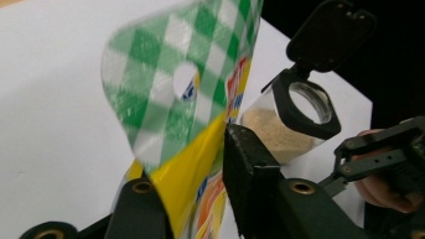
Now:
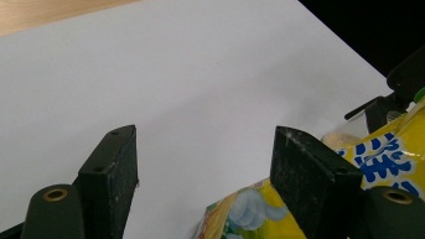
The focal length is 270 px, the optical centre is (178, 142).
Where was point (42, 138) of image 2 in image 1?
out of view
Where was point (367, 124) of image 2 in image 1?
[274, 99]
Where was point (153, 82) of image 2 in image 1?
[53, 87]
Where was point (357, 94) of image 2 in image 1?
[275, 67]
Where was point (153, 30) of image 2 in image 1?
[49, 29]
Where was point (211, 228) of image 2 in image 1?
hidden
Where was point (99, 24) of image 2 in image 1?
out of view
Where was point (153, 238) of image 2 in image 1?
out of view
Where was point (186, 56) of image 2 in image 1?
[91, 53]
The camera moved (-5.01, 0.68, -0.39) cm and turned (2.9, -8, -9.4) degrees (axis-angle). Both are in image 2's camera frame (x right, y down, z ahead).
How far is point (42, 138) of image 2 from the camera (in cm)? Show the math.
Match in image 1: out of view, so can't triangulate
Estimated depth ≈ 21.9 cm
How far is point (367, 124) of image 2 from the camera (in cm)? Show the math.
Match in image 1: (274, 99)
Lens distortion: small
Without the rotation = (274, 99) rotated by (-2.9, 8, 9.4) degrees = (323, 131)
Parallax in x = 323 − 367 = -44 px
Pixels from centre = 323 − 178 = 145 px
Depth = (focal length × move right − pixels from centre × move ahead) / parallax = (270 × (-5.01) − 145 × (-0.39)) / (-44) = (-1352.7 − (-56.55)) / (-44) = -1296.15 / (-44) = 29.5 cm
